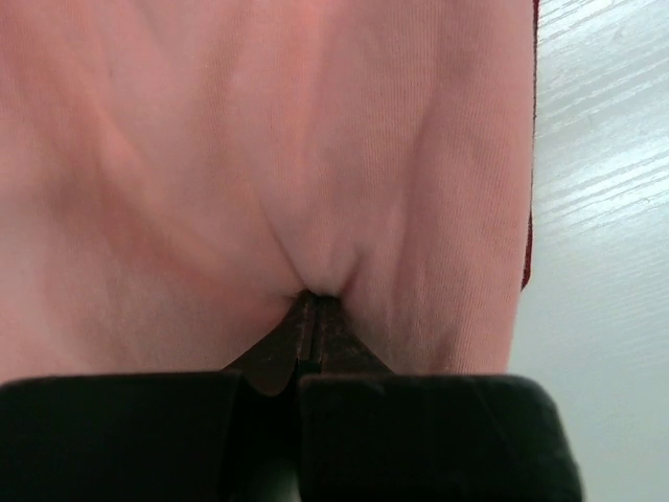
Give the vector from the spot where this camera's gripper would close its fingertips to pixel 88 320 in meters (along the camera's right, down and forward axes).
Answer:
(-0.089, 0.008, 0.005)

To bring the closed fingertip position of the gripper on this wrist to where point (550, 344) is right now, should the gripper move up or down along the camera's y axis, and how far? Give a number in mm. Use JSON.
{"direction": "down", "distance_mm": 19}

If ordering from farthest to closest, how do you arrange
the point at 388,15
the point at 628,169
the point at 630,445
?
1. the point at 630,445
2. the point at 628,169
3. the point at 388,15

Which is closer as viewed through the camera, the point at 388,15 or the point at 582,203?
the point at 388,15

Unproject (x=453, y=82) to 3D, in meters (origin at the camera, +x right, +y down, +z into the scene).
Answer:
(0.032, -0.049, 0.114)

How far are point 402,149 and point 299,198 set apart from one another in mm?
36

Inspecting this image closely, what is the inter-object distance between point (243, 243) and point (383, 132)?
0.059m

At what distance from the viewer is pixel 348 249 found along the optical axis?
13.3 cm

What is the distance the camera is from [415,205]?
0.123m

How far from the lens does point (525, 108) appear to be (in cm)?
11.4

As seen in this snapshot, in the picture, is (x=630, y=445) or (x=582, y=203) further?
(x=630, y=445)

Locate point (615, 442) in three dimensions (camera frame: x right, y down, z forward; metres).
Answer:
(0.120, 0.081, 0.175)

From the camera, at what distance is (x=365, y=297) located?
0.133 metres

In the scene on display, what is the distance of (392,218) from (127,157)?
3.57 inches

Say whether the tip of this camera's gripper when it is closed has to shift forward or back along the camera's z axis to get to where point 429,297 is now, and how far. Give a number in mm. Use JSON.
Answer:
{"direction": "back", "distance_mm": 26}

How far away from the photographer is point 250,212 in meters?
0.137

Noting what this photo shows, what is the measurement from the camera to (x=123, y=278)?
0.150m

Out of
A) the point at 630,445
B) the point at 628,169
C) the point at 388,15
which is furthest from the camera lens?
the point at 630,445

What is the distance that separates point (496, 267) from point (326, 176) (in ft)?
0.190

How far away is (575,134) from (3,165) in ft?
0.640

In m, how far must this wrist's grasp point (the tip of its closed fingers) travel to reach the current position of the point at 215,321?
0.040

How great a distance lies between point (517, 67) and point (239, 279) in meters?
0.109

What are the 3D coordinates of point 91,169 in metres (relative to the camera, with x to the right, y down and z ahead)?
(-0.085, -0.030, 0.139)

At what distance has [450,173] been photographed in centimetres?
11.7

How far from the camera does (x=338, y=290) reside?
0.454ft

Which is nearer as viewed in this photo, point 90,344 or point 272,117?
point 272,117

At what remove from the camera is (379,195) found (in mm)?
128
